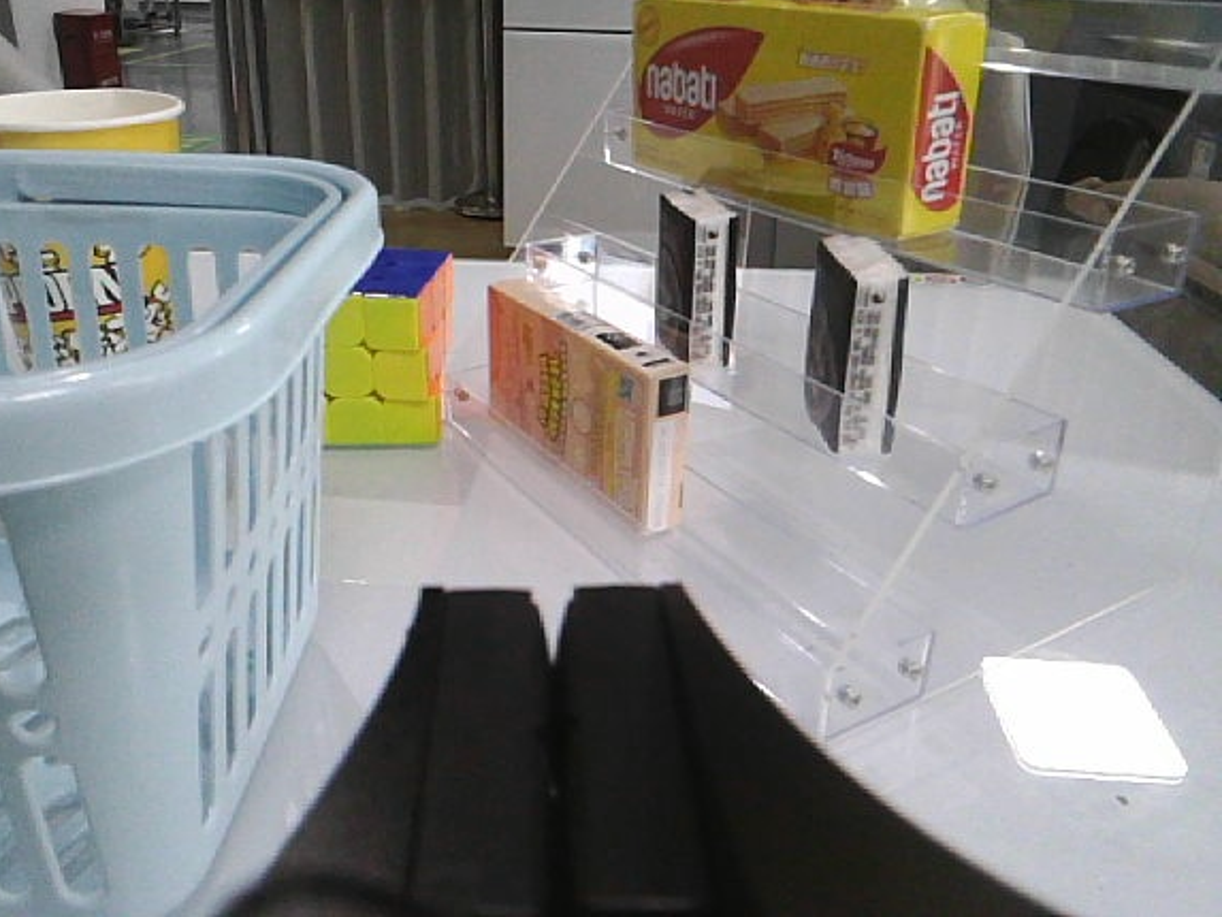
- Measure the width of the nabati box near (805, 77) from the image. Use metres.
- around 0.089 m
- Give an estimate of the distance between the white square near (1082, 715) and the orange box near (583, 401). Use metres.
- around 0.245 m
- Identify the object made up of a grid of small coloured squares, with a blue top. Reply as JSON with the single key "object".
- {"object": "puzzle cube"}
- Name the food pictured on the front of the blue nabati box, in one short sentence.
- The nabati box is yellow, not blue, and it pictures wafers.
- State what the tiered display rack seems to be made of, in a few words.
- Clear acrylic or plastic
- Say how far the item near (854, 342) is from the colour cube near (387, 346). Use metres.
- around 0.253 m
